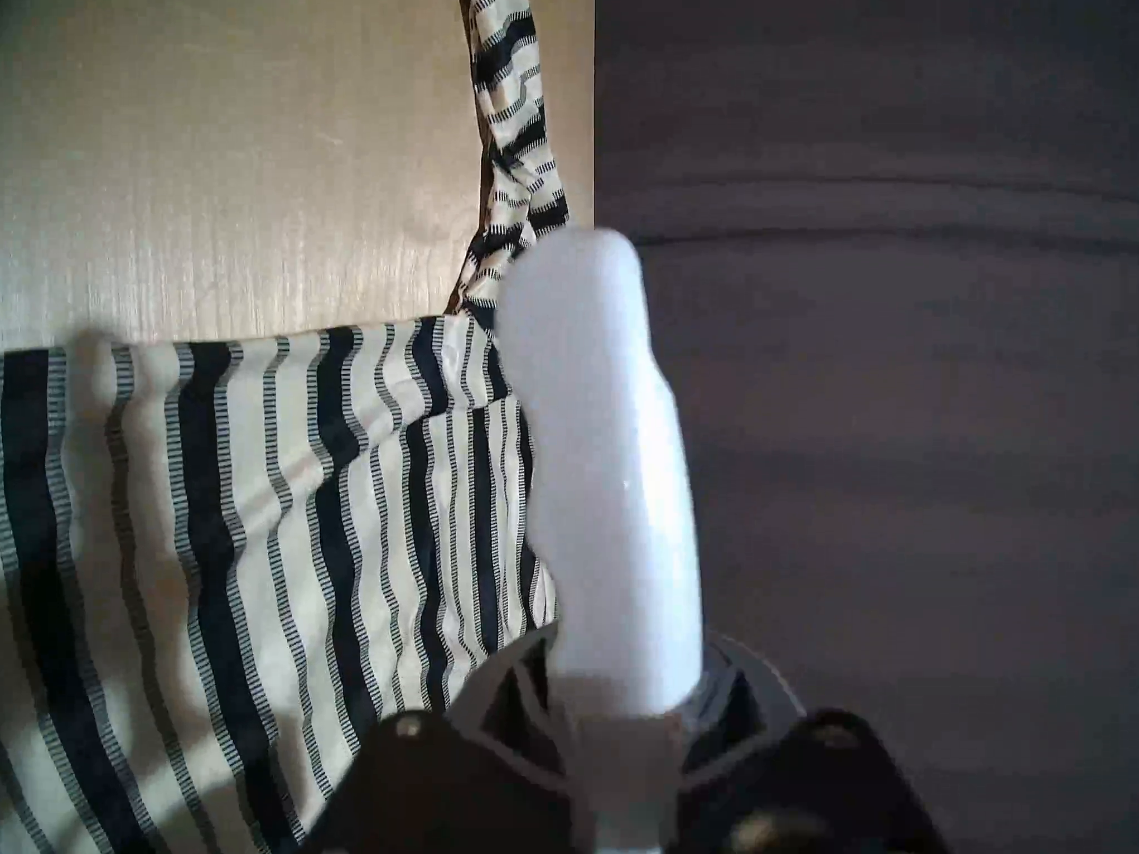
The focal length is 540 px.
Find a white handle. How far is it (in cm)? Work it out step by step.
Position in the image: (609, 508)
Edge pixels: (564, 230), (639, 717)
Apparent size = √((639 - 564)² + (717 - 230)²) = 493 px
True size ≈ 7.6 cm
Distance = focal length × true size / apparent size = 540 × 7.6 / 493 = 8.3 cm
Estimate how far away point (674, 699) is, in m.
0.086
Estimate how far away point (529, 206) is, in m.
0.320
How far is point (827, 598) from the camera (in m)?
1.077
